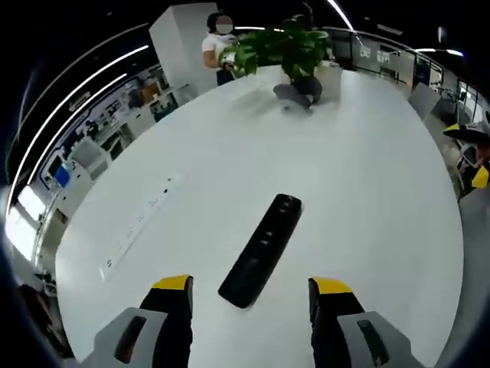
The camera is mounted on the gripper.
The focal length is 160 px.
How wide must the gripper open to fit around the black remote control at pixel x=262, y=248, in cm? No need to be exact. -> About 4 cm across.
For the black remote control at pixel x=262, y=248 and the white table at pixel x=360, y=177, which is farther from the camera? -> The white table is deeper.
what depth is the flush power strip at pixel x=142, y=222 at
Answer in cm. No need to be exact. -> It's about 26 cm away.
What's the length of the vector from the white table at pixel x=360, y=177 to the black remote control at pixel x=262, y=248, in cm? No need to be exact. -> Somewhere around 20 cm.
